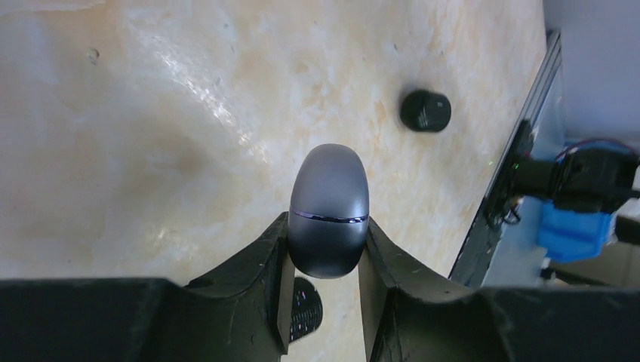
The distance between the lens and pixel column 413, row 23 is 292 millimeters.
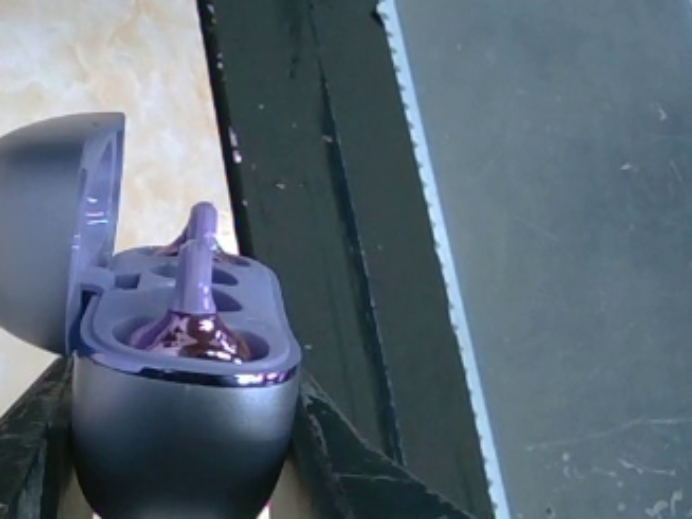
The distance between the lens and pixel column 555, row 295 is 540 millimeters.
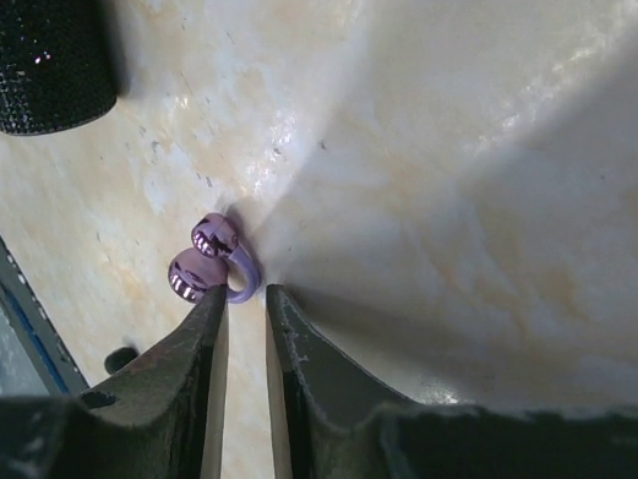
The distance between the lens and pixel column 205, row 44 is 129 millimeters.
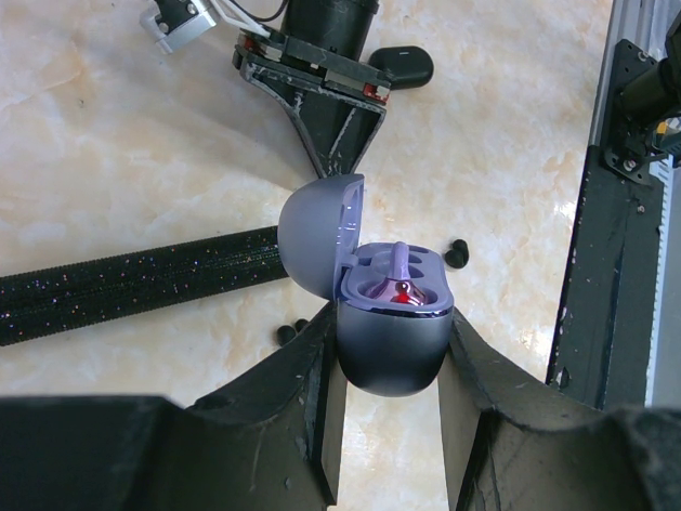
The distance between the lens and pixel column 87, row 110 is 351 millimeters.
